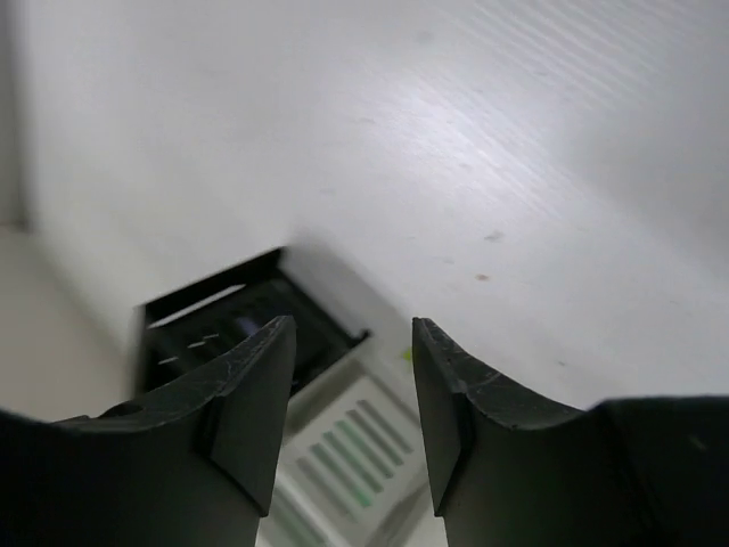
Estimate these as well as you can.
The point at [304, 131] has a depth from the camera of 324 mm.
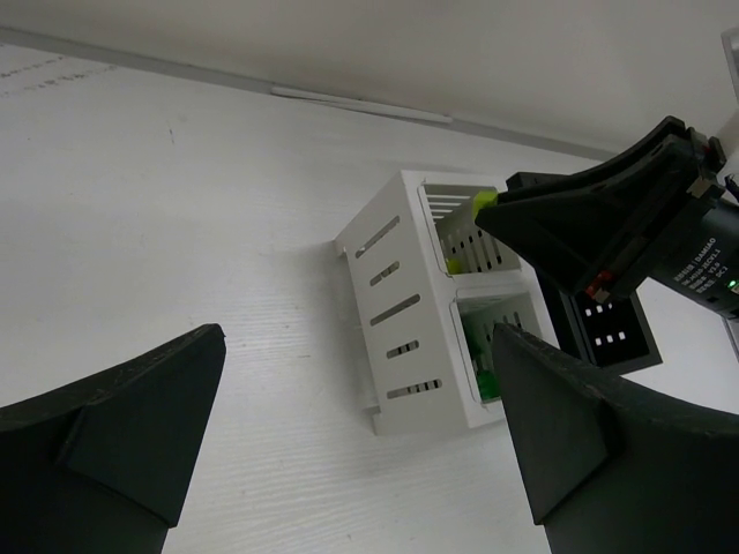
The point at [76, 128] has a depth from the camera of 366 mm.
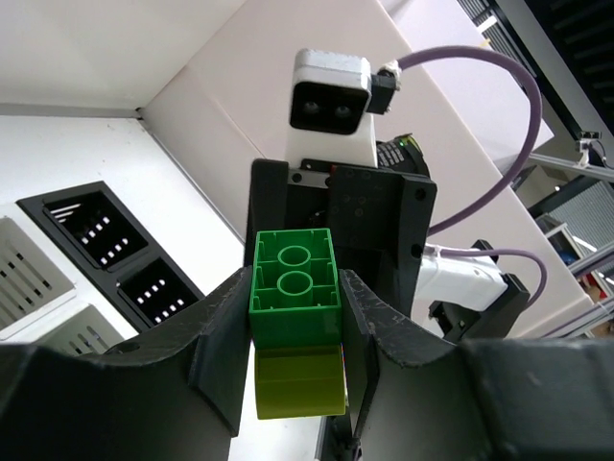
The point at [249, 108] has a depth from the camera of 860 mm.
